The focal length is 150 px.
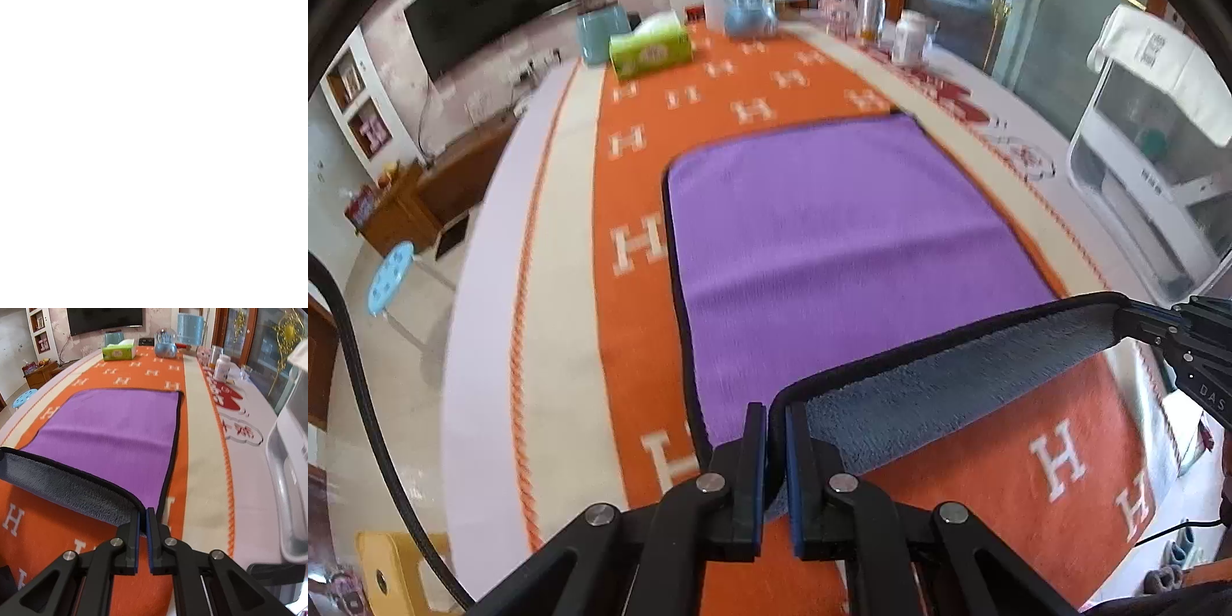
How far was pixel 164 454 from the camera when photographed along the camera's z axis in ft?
0.777

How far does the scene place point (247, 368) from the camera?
48.9 centimetres

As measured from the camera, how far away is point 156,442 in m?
0.249

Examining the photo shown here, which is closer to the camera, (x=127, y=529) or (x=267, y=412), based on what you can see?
(x=127, y=529)

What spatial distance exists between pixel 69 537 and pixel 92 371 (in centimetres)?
56.2

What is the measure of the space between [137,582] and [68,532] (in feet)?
0.353

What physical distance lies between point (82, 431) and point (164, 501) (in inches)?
7.69

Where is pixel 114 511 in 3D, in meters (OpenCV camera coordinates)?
(-0.035, 0.044, 0.128)

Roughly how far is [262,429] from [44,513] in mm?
486

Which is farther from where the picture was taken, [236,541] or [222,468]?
[222,468]

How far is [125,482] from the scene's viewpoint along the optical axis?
0.204 meters

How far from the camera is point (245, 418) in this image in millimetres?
333

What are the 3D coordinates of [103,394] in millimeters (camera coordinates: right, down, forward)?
(-124, -175, 345)

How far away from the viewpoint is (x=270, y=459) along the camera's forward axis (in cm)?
24.4

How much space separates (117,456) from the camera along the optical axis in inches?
9.02

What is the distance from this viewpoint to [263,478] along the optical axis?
22.7cm

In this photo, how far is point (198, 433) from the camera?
0.910 feet

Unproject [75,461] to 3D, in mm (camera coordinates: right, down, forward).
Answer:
(-124, -2, 221)

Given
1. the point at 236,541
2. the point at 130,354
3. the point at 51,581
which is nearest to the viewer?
the point at 51,581

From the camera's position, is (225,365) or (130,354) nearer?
(225,365)

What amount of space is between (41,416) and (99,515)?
1.138 ft

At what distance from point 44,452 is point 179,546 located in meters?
0.277

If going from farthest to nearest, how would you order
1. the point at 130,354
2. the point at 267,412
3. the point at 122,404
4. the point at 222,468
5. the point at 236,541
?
the point at 130,354
the point at 267,412
the point at 122,404
the point at 222,468
the point at 236,541
